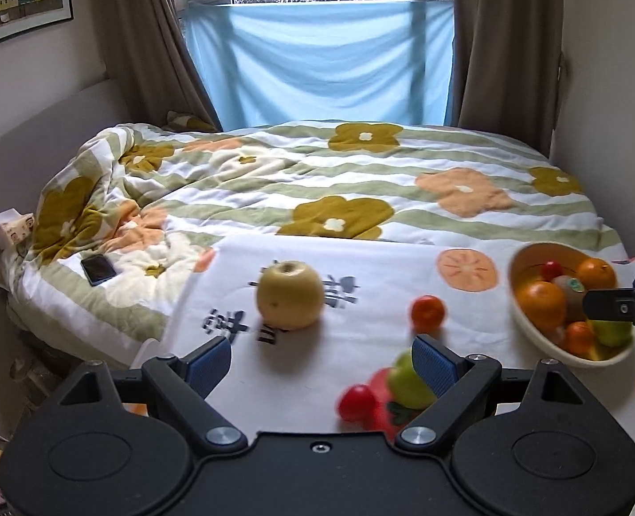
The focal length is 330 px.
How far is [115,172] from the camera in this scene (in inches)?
37.37

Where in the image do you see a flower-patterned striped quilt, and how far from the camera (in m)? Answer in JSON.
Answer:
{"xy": [371, 179], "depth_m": 0.946}

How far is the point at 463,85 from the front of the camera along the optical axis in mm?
1281

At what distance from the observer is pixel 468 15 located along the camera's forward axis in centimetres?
104.4

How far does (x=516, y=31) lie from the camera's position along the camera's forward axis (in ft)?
3.237

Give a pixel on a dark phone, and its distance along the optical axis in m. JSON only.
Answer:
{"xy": [98, 270], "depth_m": 0.741}

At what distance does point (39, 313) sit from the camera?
2.096ft

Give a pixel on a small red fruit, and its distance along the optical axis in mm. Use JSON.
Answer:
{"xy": [357, 401], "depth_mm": 257}

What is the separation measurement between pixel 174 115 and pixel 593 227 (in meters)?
1.900

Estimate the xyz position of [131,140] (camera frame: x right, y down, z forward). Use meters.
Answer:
(-0.728, -0.463, 1.097)

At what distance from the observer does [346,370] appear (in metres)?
0.306

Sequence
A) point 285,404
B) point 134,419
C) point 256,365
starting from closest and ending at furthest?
point 134,419
point 285,404
point 256,365

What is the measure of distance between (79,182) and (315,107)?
1.156 metres

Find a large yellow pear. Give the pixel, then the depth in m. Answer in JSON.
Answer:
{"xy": [289, 294], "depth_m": 0.319}

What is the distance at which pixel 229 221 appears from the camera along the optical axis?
87.6 centimetres

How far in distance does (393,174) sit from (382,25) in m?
0.882

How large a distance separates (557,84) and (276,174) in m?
1.297

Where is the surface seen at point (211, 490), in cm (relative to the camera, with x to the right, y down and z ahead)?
(-1.9, 4.0, 4.5)

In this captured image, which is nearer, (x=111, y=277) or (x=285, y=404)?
(x=285, y=404)

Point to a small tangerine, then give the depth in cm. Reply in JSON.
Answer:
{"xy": [427, 312], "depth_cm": 31.7}

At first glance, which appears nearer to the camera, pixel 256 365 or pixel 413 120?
pixel 256 365

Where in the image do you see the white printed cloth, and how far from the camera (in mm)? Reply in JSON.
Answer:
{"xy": [384, 277], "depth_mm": 397}

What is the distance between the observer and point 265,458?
0.182 feet
